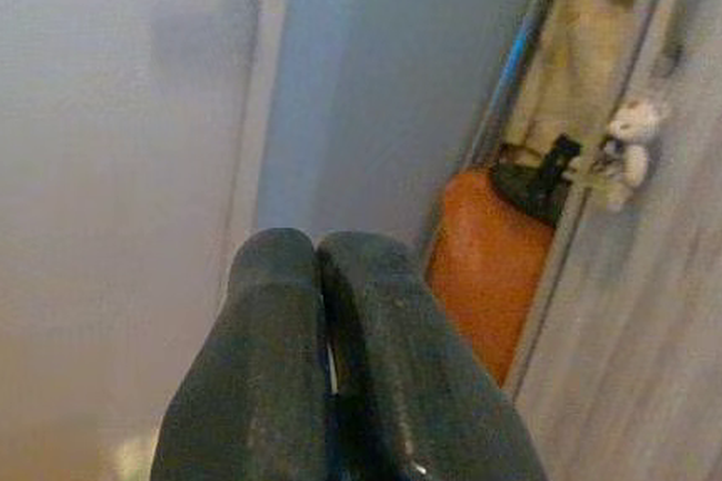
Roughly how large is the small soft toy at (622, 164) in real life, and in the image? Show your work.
Physical span ≈ 11.2 cm
Edges: (609, 209), (643, 100)
Span in the image = √((643 - 609)² + (209 - 100)²) = 114 px
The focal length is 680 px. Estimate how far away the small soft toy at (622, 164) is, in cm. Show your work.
Depth = focal length · physical span / span in the image = 680 · 11.2 / 114 = 66.8 cm
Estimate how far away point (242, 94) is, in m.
0.847
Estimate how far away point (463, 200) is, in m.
0.981
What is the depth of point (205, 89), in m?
0.820
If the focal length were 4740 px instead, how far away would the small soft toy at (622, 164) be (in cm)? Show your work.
Depth = focal length · physical span / span in the image = 4740 · 11.2 / 114 = 465.7 cm
